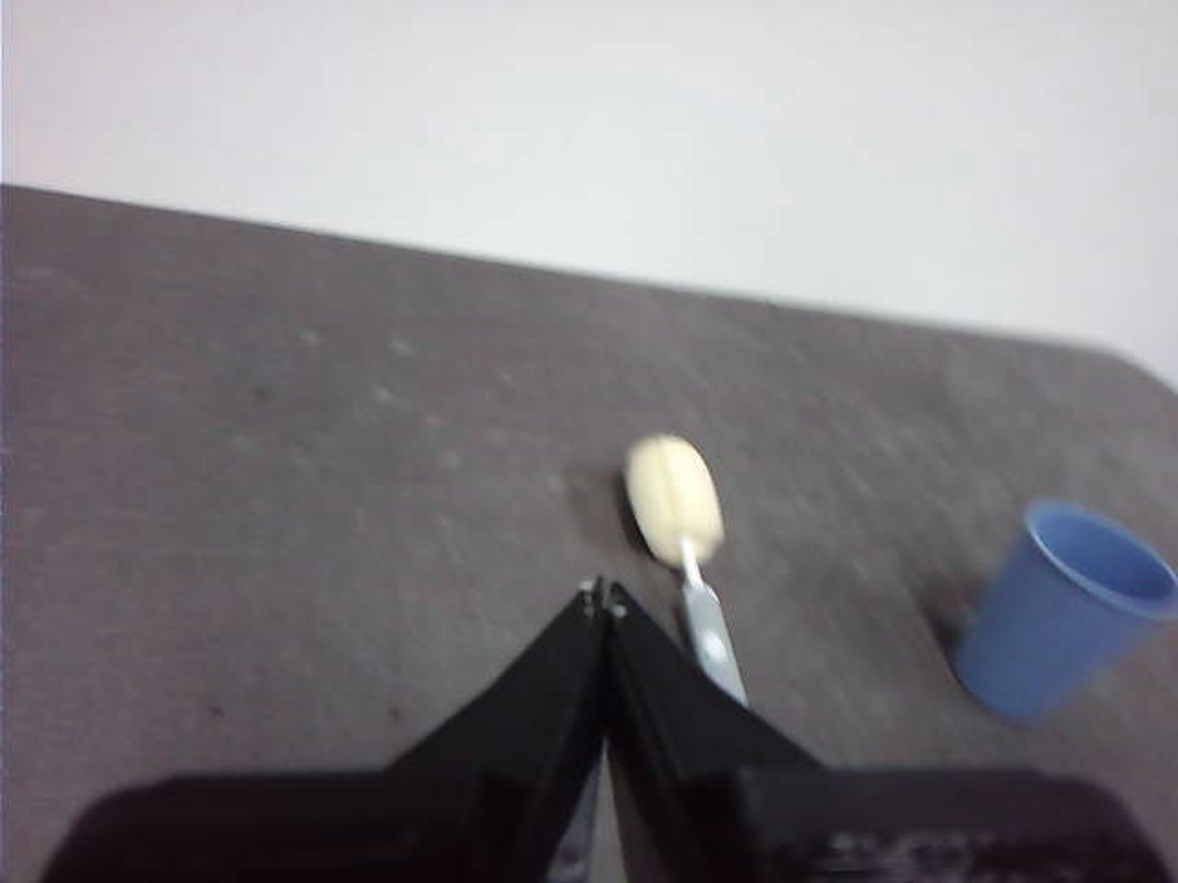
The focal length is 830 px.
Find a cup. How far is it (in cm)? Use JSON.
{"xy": [1068, 613], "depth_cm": 42.2}
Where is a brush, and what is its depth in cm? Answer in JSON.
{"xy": [676, 525], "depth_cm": 48.3}
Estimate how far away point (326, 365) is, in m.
0.580
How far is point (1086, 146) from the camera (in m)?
0.874
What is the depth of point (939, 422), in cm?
77.4
